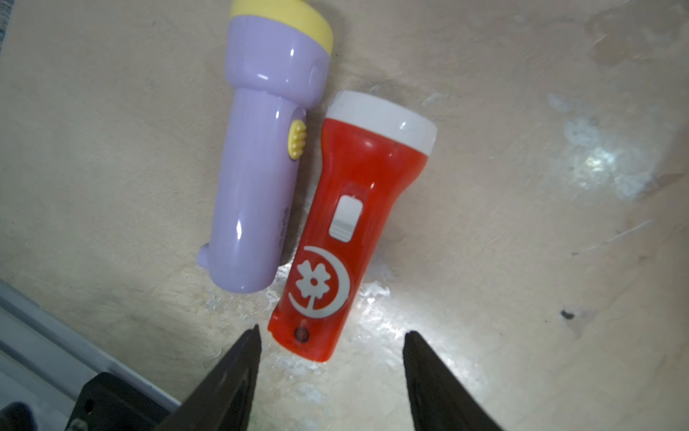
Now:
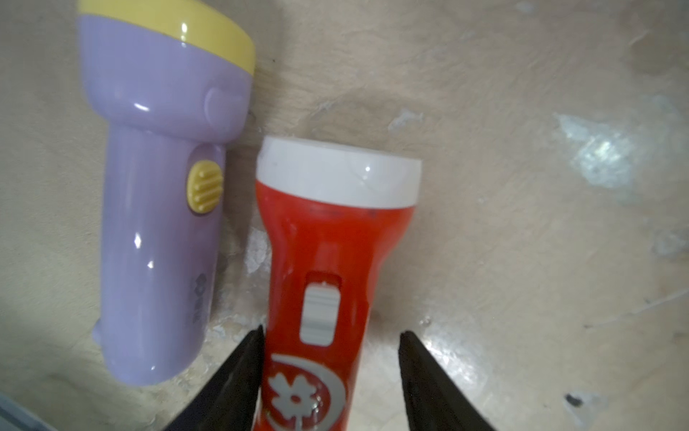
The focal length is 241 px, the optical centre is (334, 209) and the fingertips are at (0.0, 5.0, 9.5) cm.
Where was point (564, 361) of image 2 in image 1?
[558, 283]
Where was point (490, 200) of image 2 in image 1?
[498, 157]
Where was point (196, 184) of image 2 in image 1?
[294, 135]
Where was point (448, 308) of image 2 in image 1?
[468, 243]
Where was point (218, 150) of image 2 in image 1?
[304, 115]
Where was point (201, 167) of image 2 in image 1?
[297, 124]
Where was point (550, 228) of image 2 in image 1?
[544, 177]
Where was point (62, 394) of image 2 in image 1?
[139, 333]
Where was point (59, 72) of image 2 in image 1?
[163, 63]
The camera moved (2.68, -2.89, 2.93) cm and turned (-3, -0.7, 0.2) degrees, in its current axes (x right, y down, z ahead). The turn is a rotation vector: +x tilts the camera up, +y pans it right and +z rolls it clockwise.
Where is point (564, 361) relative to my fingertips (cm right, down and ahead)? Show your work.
Same point in image 1: (558, 283)
Lens distortion: small
Corrected for the turn = (558, 283) rotated by (3, 0.7, -0.2) degrees = (560, 269)
Parallax in y = 269 − 361 = -92 px
Pixels from centre = 269 − 209 = 60 px
Depth = (focal length × move down − pixels from centre × move ahead) / parallax = (241 × (-2.89) − 60 × 2.93) / (-92) = (-696.49 − 175.8) / (-92) = -872.29 / (-92) = 9.5 cm
Right of the camera ≈ 9.1 cm
Down from the camera ≈ 5.6 cm
Offset = (right, down, depth) − fingertips = (9.1, 5.6, 9.5) − (0.0, 5.0, 9.5) = (9.1, 0.6, 0.0) cm
Would closing now pinch that exact spot? no
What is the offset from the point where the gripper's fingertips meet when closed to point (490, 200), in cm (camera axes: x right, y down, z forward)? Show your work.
Same point in image 1: (498, 157)
Lens distortion: small
Corrected for the turn = (498, 157) rotated by (3, 0.7, -0.2) degrees = (504, 143)
Parallax in y = 143 − 200 = -57 px
Pixels from centre = 143 − 209 = -66 px
Depth = (focal length × move down − pixels from centre × move ahead) / parallax = (241 × (-2.89) − (-66) × 2.93) / (-57) = (-696.49 − (-193.38)) / (-57) = -503.11 / (-57) = 8.8 cm
Right of the camera = (x − centre x) × depth / focal length = (490 − 334) × 8.8 / 241 = 5.7 cm
Down from the camera = (y − centre y) × depth / focal length = (200 − 209) × 8.8 / 241 = -0.3 cm
Offset = (right, down, depth) − fingertips = (5.7, -0.3, 8.8) − (0.0, 5.0, 9.5) = (5.7, -5.3, -0.7) cm
Would closing now pinch that exact spot? no
